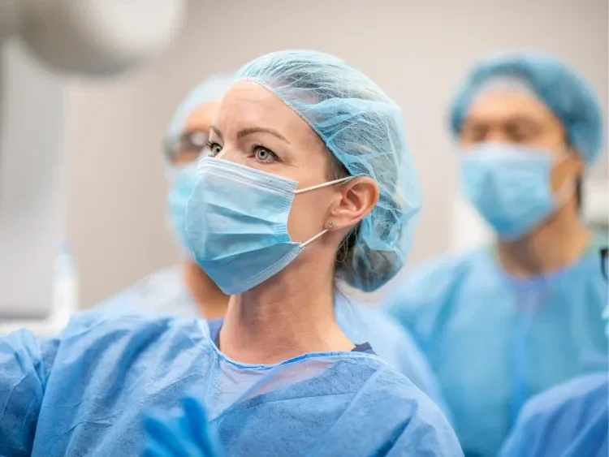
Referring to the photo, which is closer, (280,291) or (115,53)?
(280,291)

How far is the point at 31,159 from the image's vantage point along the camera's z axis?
7.75ft

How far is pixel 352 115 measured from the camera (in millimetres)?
1260

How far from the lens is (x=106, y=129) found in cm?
356

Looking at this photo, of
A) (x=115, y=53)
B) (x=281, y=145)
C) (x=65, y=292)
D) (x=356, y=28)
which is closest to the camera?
(x=281, y=145)

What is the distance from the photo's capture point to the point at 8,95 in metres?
2.33

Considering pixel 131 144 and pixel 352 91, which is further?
pixel 131 144

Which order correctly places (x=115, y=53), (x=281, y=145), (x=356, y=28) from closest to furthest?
(x=281, y=145)
(x=115, y=53)
(x=356, y=28)

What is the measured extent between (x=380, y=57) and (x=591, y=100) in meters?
1.13

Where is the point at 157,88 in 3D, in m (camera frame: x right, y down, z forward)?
(-0.68, -0.65, 3.62)

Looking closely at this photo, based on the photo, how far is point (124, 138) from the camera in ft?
11.7

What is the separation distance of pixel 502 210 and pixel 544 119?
0.33 m

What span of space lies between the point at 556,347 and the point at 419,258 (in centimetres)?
118

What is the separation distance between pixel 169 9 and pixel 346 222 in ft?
3.96

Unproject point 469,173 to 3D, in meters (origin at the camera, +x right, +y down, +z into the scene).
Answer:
(0.56, -0.19, 2.66)

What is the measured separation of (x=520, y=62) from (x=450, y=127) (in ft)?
1.26

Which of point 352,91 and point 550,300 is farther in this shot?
point 550,300

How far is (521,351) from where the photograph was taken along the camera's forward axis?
2379 mm

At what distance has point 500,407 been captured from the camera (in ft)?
7.66

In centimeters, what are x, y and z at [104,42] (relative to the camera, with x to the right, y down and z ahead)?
(-53, -49, 207)

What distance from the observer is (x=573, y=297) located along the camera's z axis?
7.94ft

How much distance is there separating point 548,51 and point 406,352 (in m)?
1.82

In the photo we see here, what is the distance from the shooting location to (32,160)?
237 centimetres
